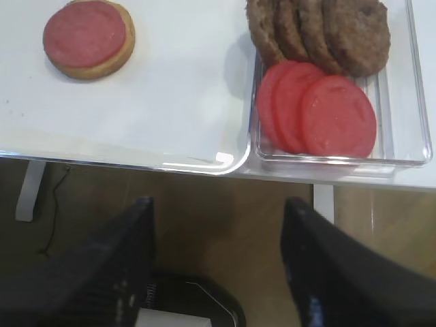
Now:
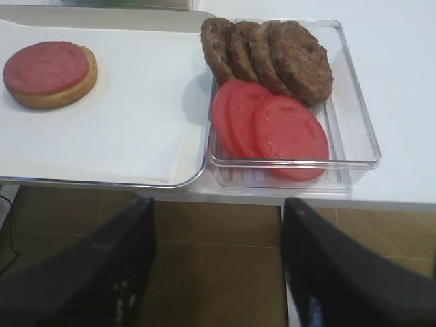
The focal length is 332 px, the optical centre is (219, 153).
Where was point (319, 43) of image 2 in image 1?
[379, 2]
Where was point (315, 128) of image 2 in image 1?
[364, 108]
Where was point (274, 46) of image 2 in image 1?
[328, 17]
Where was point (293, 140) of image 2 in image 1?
[339, 126]
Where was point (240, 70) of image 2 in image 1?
[288, 46]
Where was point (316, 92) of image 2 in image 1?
[370, 67]
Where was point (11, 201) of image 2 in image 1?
hidden
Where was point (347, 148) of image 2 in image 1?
[395, 128]
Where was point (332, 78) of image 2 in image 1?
[389, 44]
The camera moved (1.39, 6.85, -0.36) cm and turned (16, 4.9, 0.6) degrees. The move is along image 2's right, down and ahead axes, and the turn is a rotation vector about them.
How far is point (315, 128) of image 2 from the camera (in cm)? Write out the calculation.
Match in image 1: (364, 108)
Lens distortion: small
With the camera's turn undone = (364, 108) rotated by (-16, -4.9, -0.6) degrees = (331, 200)
Shift in y = 200 - 128 = 72 px
Pixels from centre = 200 - 153 = 47 px
Depth = (focal length · move down - pixels from centre · move ahead) / shift = (332 · 6.85 - 47 · (-0.36)) / 72 = (2274.2 - (-16.92)) / 72 = 2291.12 / 72 = 31.8 cm
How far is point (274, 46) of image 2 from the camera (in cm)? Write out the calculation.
Match in image 1: (328, 17)
Lens distortion: small
With the camera's turn undone = (328, 17) rotated by (-16, -4.9, -0.6) degrees = (290, 117)
Shift in y = 117 - 46 = 71 px
Pixels from centre = 117 - 153 = -36 px
Depth = (focal length · move down - pixels from centre · move ahead) / shift = (332 · 6.85 - (-36) · (-0.36)) / 71 = (2274.2 - 12.96) / 71 = 2261.24 / 71 = 31.8 cm
